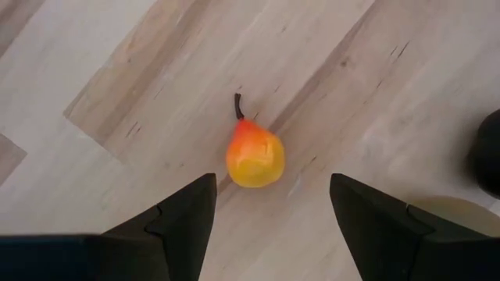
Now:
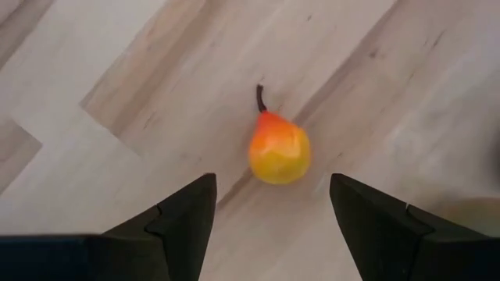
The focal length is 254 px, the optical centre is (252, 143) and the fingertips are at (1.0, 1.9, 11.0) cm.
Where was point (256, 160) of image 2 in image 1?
[234, 166]
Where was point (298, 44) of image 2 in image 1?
[273, 55]
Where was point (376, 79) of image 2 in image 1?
[346, 86]
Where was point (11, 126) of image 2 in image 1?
out of view
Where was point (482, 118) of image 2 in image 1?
[445, 120]
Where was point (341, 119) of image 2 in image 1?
[314, 125]
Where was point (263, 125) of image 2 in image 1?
[240, 132]
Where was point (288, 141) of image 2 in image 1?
[263, 148]
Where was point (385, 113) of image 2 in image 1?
[356, 119]
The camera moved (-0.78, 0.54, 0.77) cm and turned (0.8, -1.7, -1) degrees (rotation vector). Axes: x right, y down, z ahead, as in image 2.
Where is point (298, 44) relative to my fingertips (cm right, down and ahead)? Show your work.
Same point in image 1: (273, 55)
Lens distortion: small
Corrected for the turn = (273, 55) rotated by (-0.8, 1.7, 1) degrees = (282, 59)
Shift in x = 282 - 298 = -16 px
Pixels from centre = 282 - 252 = 30 px
Depth = (focal length · move right - pixels from centre · move ahead) / shift = (254 · (-0.78) - 30 · 0.77) / (-16) = (-198.12 - 23.1) / (-16) = -221.22 / (-16) = 13.8 cm
Right of the camera = (x - centre x) · depth / focal length = (298 - 252) · 13.8 / 254 = 2.5 cm
Down from the camera = (y - centre y) · depth / focal length = (44 - 143) · 13.8 / 254 = -5.4 cm
Offset = (right, down, depth) - fingertips = (2.5, -5.4, 13.8) - (1.0, 1.9, 11.0) = (1.5, -7.3, 2.8) cm
Would closing now pinch that exact spot? no
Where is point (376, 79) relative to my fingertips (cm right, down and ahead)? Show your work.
Same point in image 1: (346, 86)
Lens distortion: small
Corrected for the turn = (346, 86) rotated by (-0.8, 1.7, 1) degrees = (355, 91)
Shift in x = 355 - 376 = -21 px
Pixels from centre = 355 - 252 = 103 px
Depth = (focal length · move right - pixels from centre · move ahead) / shift = (254 · (-0.78) - 103 · 0.77) / (-21) = (-198.12 - 79.31) / (-21) = -277.43 / (-21) = 13.2 cm
Right of the camera = (x - centre x) · depth / focal length = (376 - 252) · 13.2 / 254 = 6.4 cm
Down from the camera = (y - centre y) · depth / focal length = (79 - 143) · 13.2 / 254 = -3.3 cm
Offset = (right, down, depth) - fingertips = (6.4, -3.3, 13.2) - (1.0, 1.9, 11.0) = (5.4, -5.2, 2.2) cm
Would closing now pinch that exact spot? no
